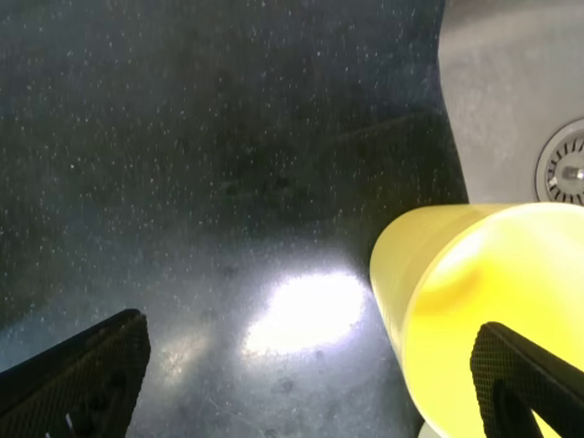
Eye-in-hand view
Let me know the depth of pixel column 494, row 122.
19 centimetres
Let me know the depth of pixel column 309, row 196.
19 centimetres
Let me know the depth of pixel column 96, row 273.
19 centimetres
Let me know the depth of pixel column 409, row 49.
18 centimetres
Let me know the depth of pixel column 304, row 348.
20 centimetres
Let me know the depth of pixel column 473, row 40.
19 centimetres
